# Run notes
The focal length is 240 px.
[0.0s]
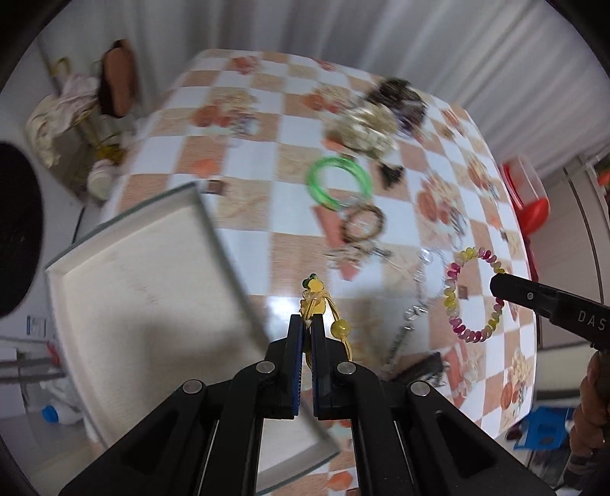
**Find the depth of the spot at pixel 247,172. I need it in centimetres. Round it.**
about 26 centimetres

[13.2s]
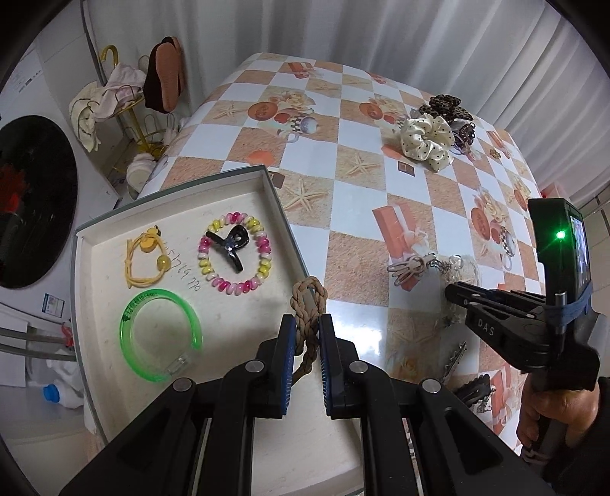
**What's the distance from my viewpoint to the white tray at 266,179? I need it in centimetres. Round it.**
about 20 centimetres

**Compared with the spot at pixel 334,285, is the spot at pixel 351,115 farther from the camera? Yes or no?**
yes

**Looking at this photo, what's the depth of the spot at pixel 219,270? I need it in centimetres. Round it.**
about 19 centimetres

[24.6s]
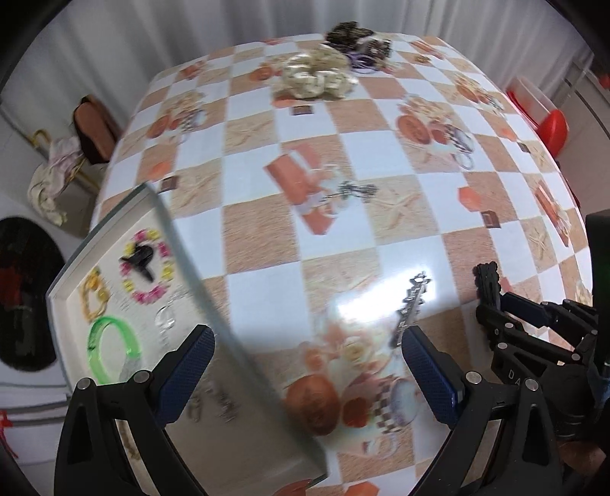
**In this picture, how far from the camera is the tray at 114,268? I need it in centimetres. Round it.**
about 19 centimetres

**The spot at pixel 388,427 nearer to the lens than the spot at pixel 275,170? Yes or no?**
yes

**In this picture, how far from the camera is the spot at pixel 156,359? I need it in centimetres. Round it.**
about 16 centimetres

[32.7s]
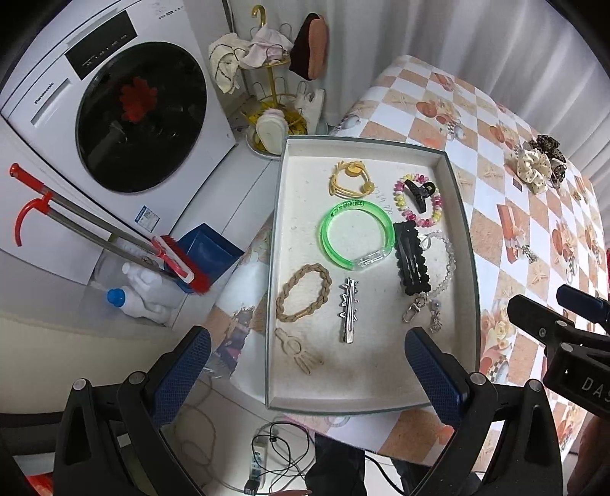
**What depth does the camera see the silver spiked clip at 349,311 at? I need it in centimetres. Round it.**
about 23 centimetres

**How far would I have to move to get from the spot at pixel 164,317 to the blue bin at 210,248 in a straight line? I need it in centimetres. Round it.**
about 33 centimetres

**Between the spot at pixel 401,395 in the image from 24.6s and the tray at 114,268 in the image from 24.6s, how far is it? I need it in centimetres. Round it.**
about 30 centimetres

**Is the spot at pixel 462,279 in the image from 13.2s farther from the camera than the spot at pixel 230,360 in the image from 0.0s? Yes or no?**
yes

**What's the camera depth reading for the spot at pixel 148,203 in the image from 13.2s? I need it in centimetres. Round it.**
about 18 centimetres

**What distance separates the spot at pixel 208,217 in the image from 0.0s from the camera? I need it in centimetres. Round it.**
about 23 centimetres

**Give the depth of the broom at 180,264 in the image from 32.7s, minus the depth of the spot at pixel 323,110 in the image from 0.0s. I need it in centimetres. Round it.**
34 centimetres

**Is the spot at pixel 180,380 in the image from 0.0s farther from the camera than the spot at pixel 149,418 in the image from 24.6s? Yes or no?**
yes

